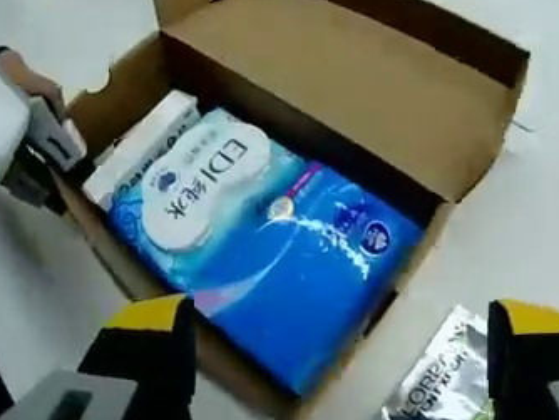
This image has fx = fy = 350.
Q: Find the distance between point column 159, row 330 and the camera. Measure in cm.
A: It's roughly 9.3 centimeters from the lens.
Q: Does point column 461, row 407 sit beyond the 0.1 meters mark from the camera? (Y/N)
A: Y
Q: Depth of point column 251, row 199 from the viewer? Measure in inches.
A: Estimated at 9.6 inches.
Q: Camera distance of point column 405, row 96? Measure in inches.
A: Approximately 9.3 inches.
